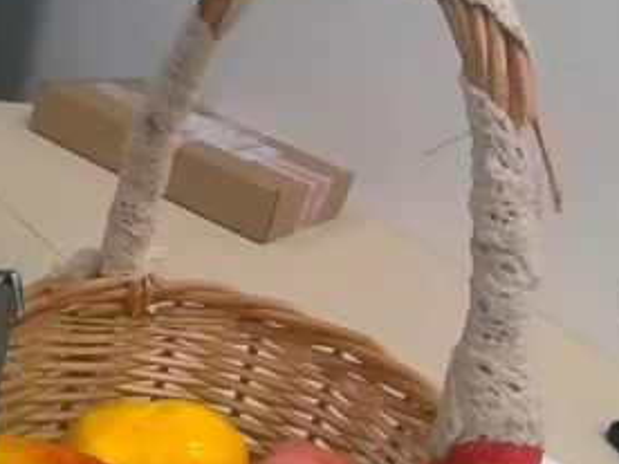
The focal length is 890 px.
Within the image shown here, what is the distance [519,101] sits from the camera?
0.19 meters

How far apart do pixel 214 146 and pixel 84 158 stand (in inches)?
4.59

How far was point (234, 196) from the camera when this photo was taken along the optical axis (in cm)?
73.0

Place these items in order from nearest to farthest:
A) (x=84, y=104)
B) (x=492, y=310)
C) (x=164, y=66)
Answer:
1. (x=492, y=310)
2. (x=164, y=66)
3. (x=84, y=104)

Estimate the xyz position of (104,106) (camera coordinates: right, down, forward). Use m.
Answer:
(-0.182, -0.112, 0.784)

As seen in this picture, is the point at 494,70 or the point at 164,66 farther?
the point at 164,66

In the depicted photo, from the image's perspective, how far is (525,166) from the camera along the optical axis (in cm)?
18.5

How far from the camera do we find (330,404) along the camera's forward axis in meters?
0.35

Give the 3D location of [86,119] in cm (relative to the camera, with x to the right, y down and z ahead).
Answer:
(-19.8, -10.0, 78.1)

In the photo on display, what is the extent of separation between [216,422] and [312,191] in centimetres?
47.1

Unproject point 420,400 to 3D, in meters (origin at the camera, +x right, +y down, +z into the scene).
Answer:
(0.040, 0.061, 0.323)

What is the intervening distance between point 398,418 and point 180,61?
0.501ft

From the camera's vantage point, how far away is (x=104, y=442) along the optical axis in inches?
12.61

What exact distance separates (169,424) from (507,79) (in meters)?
0.20

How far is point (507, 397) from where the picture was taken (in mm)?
181

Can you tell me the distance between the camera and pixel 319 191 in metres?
0.82

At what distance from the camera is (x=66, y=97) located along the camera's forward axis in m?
0.79

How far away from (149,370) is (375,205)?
0.57 meters

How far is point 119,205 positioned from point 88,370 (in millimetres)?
67

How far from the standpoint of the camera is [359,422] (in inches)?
13.61

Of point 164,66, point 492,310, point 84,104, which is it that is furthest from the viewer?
point 84,104

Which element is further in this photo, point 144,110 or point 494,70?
point 144,110
